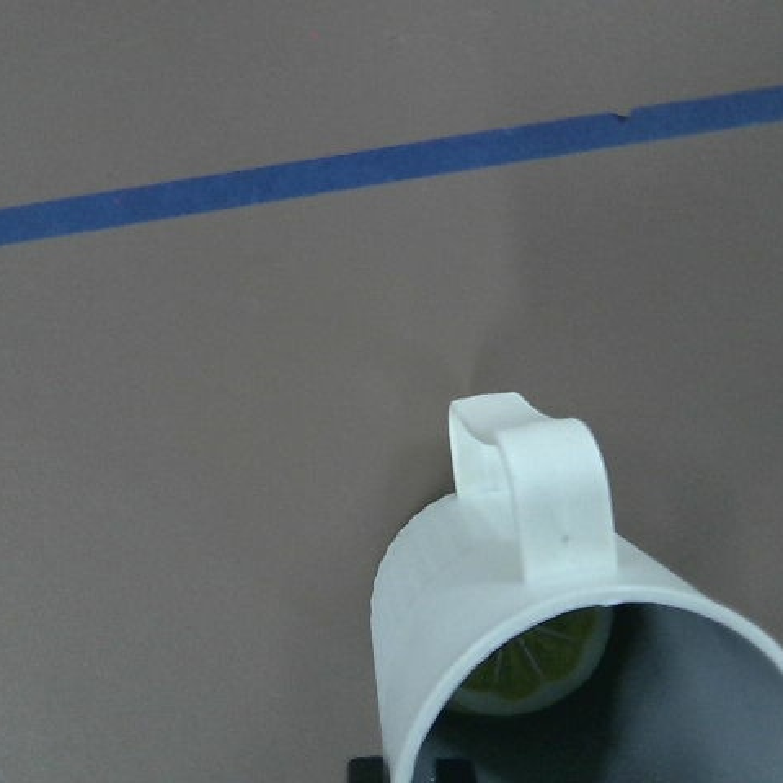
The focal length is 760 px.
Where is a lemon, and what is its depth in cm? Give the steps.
Pixel: (555, 656)
Edge pixels: (453, 710), (609, 632)
Size in pixels = √((609 - 453)² + (710 - 632)²) = 174 px
Actual size ≈ 4.9 cm
Depth = focal length · actual size / size in pixels = 760 · 4.9 / 174 = 21.4 cm
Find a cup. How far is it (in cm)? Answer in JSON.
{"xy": [442, 619], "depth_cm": 15.3}
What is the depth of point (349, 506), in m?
0.227
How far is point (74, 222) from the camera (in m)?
0.214
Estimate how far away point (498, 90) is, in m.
0.215
